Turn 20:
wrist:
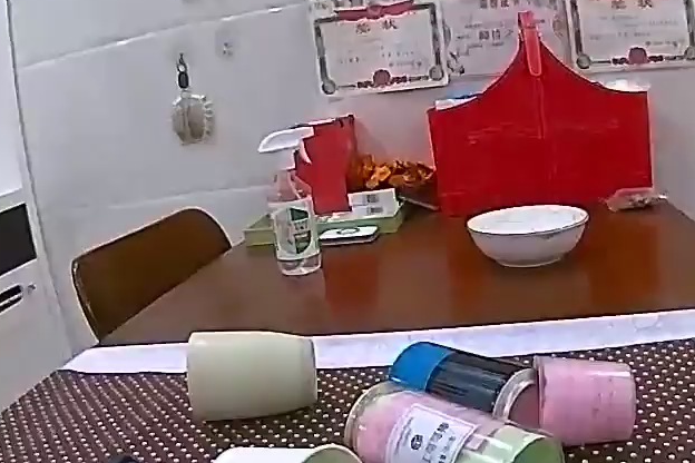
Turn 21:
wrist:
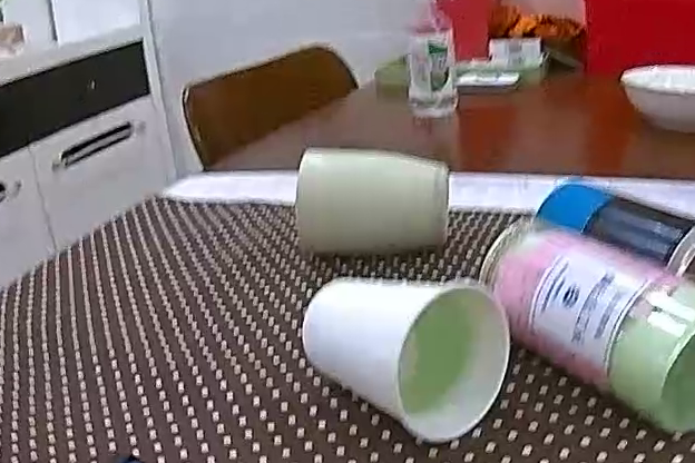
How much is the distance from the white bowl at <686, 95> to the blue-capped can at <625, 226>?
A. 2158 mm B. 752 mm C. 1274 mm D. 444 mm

D. 444 mm

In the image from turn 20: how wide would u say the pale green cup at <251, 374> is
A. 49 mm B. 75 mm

B. 75 mm

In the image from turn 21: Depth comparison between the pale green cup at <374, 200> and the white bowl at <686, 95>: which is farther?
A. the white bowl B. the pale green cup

A. the white bowl

